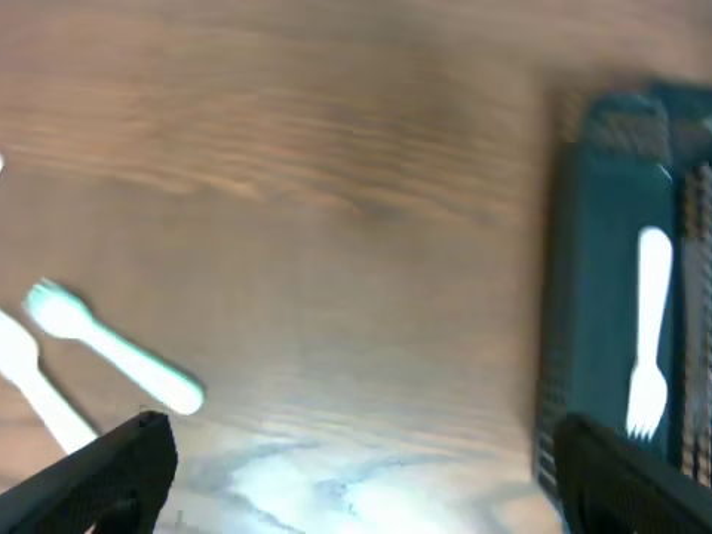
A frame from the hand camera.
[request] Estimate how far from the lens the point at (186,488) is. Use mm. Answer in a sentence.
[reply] It's about 356 millimetres away.
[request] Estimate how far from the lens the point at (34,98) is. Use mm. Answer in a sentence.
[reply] It's about 389 millimetres away.
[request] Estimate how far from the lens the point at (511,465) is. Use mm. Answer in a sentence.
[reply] It's about 364 millimetres away.
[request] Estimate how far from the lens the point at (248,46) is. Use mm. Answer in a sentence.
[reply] It's about 399 millimetres away.
